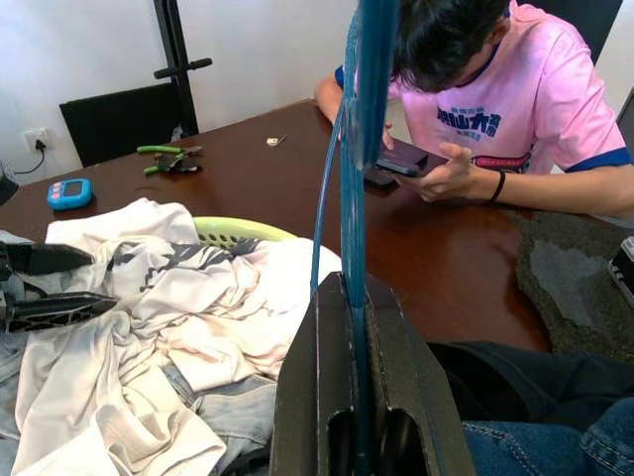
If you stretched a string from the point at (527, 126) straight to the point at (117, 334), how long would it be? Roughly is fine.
I get 0.74m.
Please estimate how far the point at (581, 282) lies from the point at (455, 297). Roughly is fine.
Around 0.15m.
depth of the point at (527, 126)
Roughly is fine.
0.74m or so.
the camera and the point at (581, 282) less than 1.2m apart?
yes
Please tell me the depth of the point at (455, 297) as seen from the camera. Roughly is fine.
The camera is 0.48m from the point at (455, 297).
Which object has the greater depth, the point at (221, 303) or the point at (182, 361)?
The point at (221, 303) is the farther one.
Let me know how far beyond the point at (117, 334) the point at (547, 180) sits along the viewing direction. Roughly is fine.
It's 0.29m deeper.
